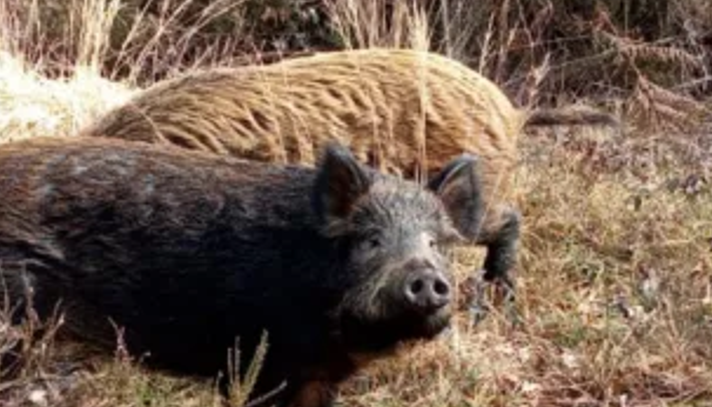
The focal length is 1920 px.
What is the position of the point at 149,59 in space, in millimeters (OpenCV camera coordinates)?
(-984, -682, 9114)

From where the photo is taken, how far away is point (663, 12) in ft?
31.3

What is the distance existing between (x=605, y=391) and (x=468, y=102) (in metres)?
1.29

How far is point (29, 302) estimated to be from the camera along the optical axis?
4736mm

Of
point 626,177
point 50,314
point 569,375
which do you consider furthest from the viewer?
point 626,177

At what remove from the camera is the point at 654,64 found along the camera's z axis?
932cm

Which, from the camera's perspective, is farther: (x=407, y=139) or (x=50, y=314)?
(x=407, y=139)

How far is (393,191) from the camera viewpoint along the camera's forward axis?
521 cm

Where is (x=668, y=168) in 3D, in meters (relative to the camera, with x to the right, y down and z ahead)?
(1.36, -0.15, 8.33)

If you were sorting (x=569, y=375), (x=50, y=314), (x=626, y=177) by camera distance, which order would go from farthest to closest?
1. (x=626, y=177)
2. (x=569, y=375)
3. (x=50, y=314)

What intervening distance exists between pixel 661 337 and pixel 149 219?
206cm

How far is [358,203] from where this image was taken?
5141 mm

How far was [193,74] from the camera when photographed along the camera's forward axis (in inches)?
276

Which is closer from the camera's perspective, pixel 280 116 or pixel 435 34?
pixel 280 116

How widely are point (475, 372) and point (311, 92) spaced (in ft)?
3.99

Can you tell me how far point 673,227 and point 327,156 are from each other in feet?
9.29

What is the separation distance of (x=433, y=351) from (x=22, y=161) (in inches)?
59.7

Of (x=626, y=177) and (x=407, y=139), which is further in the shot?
(x=626, y=177)

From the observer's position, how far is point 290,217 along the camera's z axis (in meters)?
5.23

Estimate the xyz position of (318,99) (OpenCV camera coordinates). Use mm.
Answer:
(-131, -359, 6661)

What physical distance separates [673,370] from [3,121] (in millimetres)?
3104

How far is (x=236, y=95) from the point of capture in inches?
261

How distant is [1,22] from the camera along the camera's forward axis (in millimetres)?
8665
